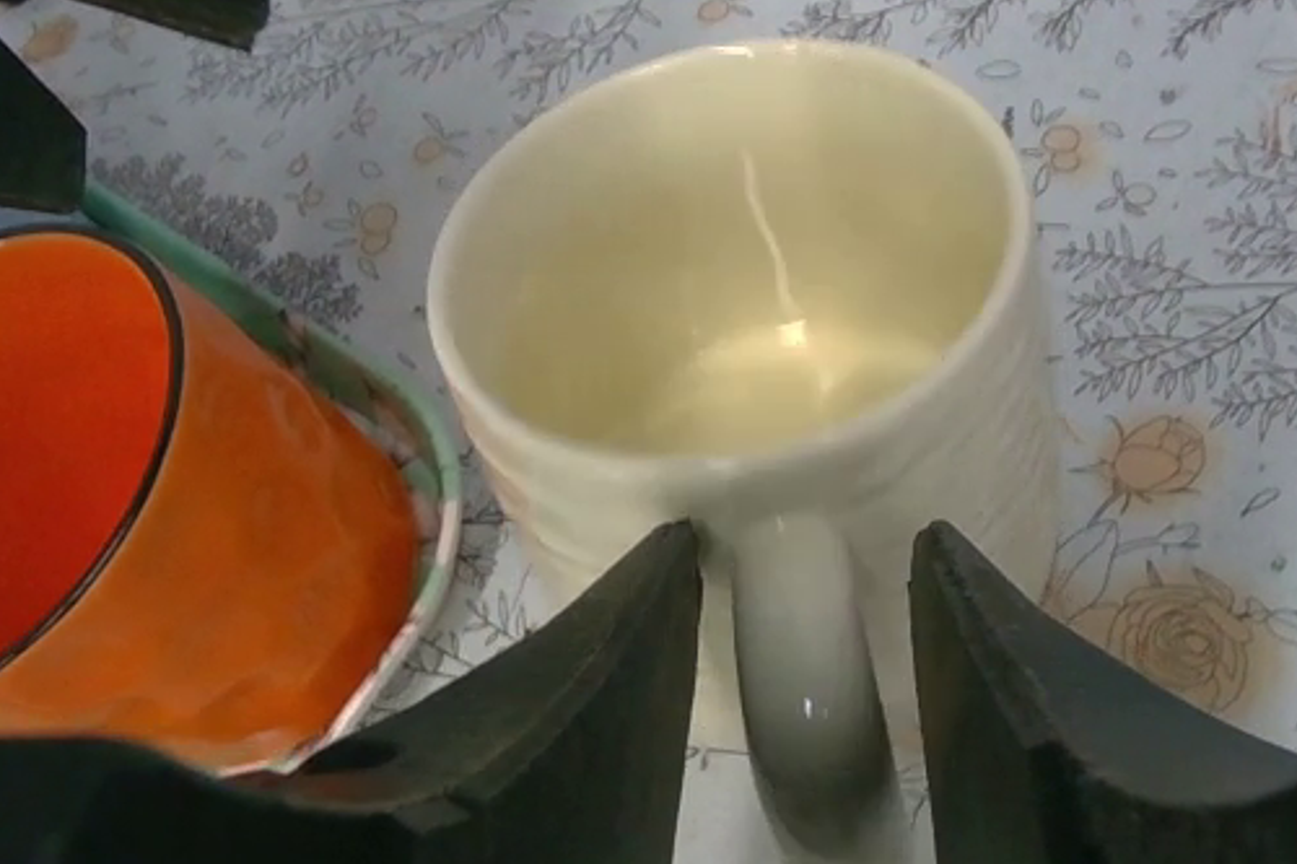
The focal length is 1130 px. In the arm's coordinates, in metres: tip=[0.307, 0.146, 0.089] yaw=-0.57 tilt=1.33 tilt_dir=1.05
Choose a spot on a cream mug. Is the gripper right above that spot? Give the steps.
Cream mug: pixel (737, 333)
Going straight down, the gripper lands at: (808, 557)
Offset right in the picture ≈ -0.025 m
Offset up in the picture ≈ 0.066 m
Picture right, in the arm's axes = (cos(yaw), sin(yaw)) = (cos(-0.57), sin(-0.57)) = (0.842, -0.540)
Picture up, in the arm's axes = (-sin(yaw), cos(yaw)) = (0.540, 0.842)
Move = offset right × picture right + offset up × picture up = -0.025 × (0.842, -0.540) + 0.066 × (0.540, 0.842) = (0.015, 0.069) m
Target = tip + move = (0.307, 0.146) + (0.015, 0.069) = (0.322, 0.215) m
Length of the move = √(0.015² + 0.069²) = 0.071 m
Lined up (within 0.02 m)? 0.071 ≥ 0.02, so no
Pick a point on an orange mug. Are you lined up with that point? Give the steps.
Orange mug: pixel (66, 528)
Going straight down, the gripper lands at: (808, 557)
Offset right in the picture ≈ -0.174 m
Offset up in the picture ≈ 0.034 m
Picture right, in the arm's axes = (cos(yaw), sin(yaw)) = (cos(-0.57), sin(-0.57)) = (0.842, -0.540)
Picture up, in the arm's axes = (-sin(yaw), cos(yaw)) = (0.540, 0.842)
Move = offset right × picture right + offset up × picture up = -0.174 × (0.842, -0.540) + 0.034 × (0.540, 0.842) = (-0.128, 0.123) m
Target = tip + move = (0.307, 0.146) + (-0.128, 0.123) = (0.179, 0.269) m
Length of the move = √((-0.128)² + 0.123²) = 0.178 m
Lined up (within 0.02 m)? 0.178 ≥ 0.02, so no
